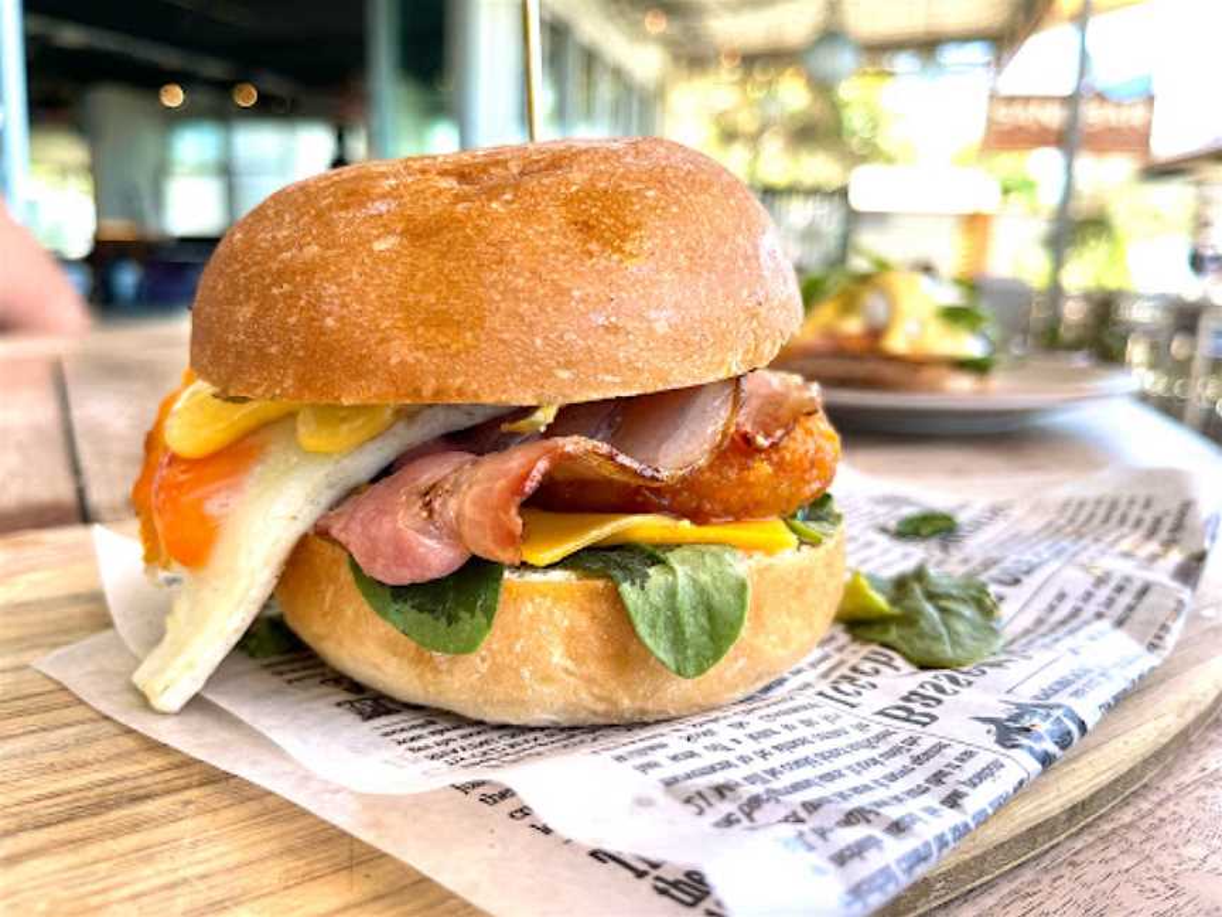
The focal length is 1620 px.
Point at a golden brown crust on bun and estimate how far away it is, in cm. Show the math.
Pixel: (497, 279)
Edge pixels: (195, 300), (785, 262)
Span in the image = √((785 − 195)² + (300 − 262)²) = 591 px
True span ≈ 11.2 cm
Distance from the camera = focal length × true span ÷ span in the image = 1620 × 11.2 ÷ 591 = 30.7 cm
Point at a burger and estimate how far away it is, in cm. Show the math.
Pixel: (501, 439)
Edge pixels: (144, 450), (835, 439)
Span in the image = √((835 − 144)² + (450 − 439)²) = 691 px
True span ≈ 13.4 cm
Distance from the camera = focal length × true span ÷ span in the image = 1620 × 13.4 ÷ 691 = 31.4 cm
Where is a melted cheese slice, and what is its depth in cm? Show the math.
Pixel: (638, 531)
Edge pixels: (522, 537), (796, 537)
Span in the image = 796 − 522 = 274 px
True span ≈ 5.4 cm
Distance from the camera = focal length × true span ÷ span in the image = 1620 × 5.4 ÷ 274 = 31.9 cm
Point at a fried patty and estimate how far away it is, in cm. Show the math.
Pixel: (722, 481)
Edge pixels: (532, 501), (838, 459)
Span in the image = √((838 − 532)² + (501 − 459)²) = 309 px
True span ≈ 6.3 cm
Distance from the camera = focal length × true span ÷ span in the image = 1620 × 6.3 ÷ 309 = 33.0 cm
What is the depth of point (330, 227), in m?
0.313
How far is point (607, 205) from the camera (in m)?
0.310
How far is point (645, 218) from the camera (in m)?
0.310
